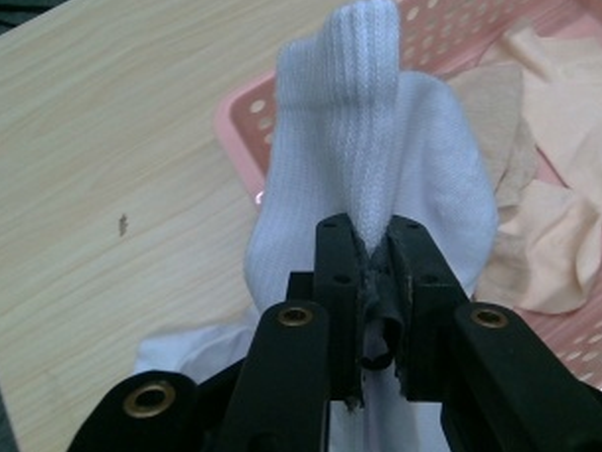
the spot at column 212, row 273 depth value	11.2 in
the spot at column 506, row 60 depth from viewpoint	11.6 in
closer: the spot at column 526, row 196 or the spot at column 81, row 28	The spot at column 526, row 196
